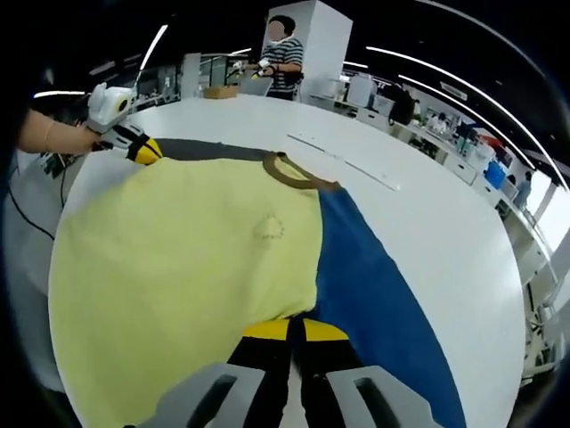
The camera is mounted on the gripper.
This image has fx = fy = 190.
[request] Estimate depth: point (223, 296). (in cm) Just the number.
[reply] 12.1
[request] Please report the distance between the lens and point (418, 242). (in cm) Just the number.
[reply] 21.2
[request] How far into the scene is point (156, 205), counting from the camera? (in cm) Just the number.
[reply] 17.8
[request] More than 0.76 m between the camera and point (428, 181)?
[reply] no
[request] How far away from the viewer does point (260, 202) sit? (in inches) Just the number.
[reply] 7.6
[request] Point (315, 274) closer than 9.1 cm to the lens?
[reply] no
